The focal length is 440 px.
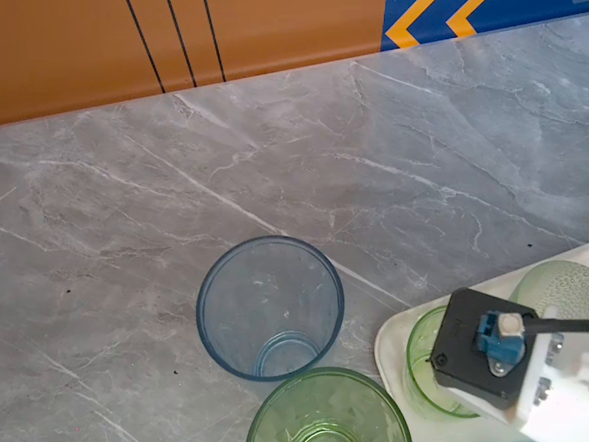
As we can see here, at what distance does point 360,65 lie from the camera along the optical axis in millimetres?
549

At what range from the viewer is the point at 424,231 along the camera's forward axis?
0.425m

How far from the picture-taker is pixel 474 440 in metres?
0.321

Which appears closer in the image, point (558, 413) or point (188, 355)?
point (558, 413)

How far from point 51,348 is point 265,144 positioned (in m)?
0.271

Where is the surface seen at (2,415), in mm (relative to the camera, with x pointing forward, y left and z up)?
(366, 231, -148)

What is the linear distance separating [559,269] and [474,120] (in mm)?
250

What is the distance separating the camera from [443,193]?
44.7 cm

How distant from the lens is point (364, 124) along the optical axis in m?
0.502

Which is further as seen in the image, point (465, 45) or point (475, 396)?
point (465, 45)

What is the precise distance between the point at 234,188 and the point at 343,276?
0.477 ft

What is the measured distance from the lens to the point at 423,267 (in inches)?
15.95

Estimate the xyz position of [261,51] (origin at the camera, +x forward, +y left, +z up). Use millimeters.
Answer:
(557, 35, 185)

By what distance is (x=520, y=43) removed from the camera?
55.5cm

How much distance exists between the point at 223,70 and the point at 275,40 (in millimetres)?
71

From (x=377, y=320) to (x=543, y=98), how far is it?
333mm

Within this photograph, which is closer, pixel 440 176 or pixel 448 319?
pixel 448 319

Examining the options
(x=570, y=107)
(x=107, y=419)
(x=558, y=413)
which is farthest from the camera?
(x=570, y=107)

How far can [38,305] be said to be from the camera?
1.361ft

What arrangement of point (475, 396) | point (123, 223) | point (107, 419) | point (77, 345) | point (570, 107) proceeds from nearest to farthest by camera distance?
point (475, 396) < point (107, 419) < point (77, 345) < point (123, 223) < point (570, 107)

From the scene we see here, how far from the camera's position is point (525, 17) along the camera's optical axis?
0.598 metres

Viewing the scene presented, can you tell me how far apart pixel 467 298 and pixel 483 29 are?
0.556 metres

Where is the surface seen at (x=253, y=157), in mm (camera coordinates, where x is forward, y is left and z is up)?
(486, 41, 61)
